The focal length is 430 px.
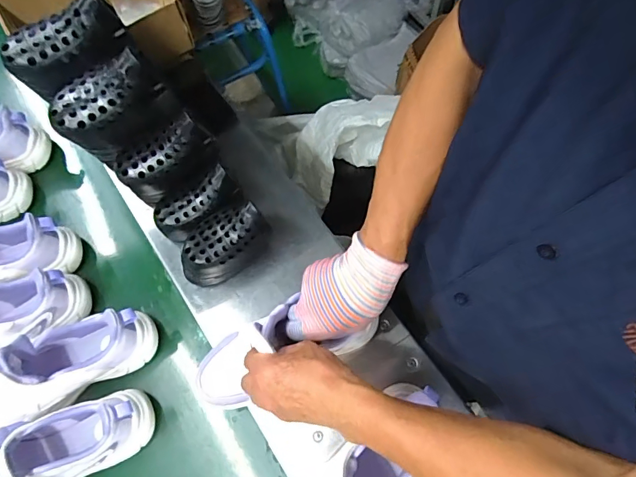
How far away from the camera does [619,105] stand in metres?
0.193

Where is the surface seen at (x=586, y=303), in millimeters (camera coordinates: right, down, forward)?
(166, 40, 260)

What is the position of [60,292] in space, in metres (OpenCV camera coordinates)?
(-0.353, 0.074, 0.589)

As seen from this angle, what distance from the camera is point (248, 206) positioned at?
1.847 feet

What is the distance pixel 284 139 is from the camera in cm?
107.0

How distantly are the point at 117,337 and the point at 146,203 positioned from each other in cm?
22.0

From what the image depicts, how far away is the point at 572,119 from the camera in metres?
0.220

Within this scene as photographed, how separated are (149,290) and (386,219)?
16.50 inches

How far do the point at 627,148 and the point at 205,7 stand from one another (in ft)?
3.276

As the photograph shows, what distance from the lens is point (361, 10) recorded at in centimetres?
151.6

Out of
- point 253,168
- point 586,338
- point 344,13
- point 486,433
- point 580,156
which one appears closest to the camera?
point 580,156

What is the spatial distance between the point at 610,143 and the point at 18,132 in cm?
81.4

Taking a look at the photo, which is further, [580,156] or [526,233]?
[526,233]

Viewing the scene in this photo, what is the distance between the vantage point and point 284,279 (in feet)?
2.064

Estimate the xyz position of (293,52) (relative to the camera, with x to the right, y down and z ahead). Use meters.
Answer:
(-0.104, -0.787, 1.798)

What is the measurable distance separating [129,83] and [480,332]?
49.7 cm

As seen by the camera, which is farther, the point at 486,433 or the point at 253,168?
the point at 253,168

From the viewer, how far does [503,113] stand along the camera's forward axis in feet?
0.938

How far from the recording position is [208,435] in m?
0.588

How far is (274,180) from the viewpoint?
717 mm

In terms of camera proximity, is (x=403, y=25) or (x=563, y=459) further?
(x=403, y=25)

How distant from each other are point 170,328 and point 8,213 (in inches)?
13.20

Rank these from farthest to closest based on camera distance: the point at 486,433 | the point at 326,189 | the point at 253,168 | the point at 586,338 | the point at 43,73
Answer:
1. the point at 326,189
2. the point at 253,168
3. the point at 43,73
4. the point at 486,433
5. the point at 586,338
